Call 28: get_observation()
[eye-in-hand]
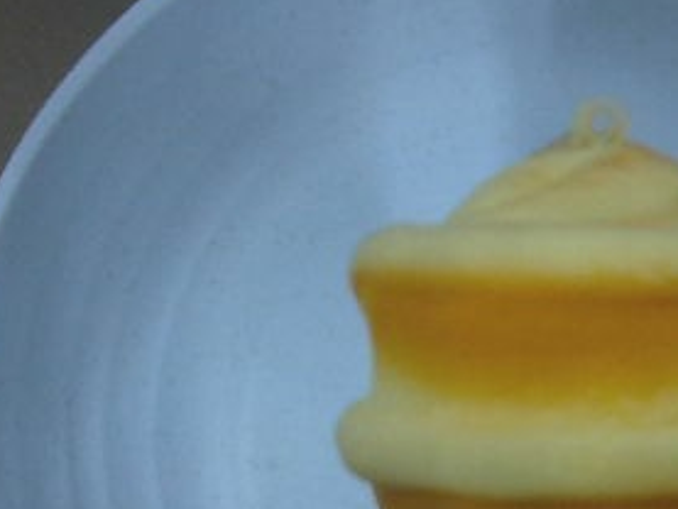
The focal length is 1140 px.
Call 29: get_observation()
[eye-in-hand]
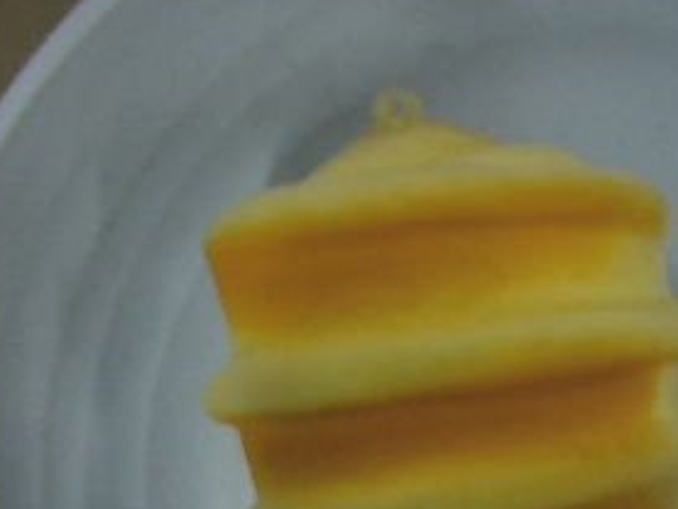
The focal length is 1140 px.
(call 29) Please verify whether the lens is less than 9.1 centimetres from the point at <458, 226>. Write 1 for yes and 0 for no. 0
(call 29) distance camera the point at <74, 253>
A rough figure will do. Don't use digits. seventeen centimetres
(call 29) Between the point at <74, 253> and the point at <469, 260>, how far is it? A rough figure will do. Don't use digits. six centimetres
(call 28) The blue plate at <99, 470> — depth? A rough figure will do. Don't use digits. twenty centimetres
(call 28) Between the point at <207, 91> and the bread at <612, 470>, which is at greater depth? the point at <207, 91>
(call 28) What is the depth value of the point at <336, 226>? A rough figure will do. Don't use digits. twenty centimetres
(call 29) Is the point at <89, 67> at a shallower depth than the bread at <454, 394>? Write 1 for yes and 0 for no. 0
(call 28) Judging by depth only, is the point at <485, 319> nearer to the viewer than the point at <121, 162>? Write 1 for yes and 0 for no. 1
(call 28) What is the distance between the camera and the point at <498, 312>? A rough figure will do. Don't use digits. eleven centimetres
